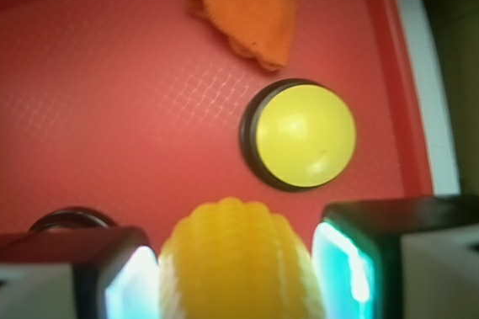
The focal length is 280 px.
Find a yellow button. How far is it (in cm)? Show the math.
Location: (306, 129)
Edge pixels: (270, 100), (341, 171)
Size in pixels = sqrt((341 - 270)^2 + (171 - 100)^2) = 100 px
Physical size: about 7.0 cm
Depth = focal length * physical size / size in pixels = 280 * 7.0 / 100 = 19.6 cm
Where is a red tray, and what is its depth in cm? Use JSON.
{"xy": [115, 95], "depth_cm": 21.4}
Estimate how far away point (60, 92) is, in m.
0.21
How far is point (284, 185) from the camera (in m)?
0.20
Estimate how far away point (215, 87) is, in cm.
21.8
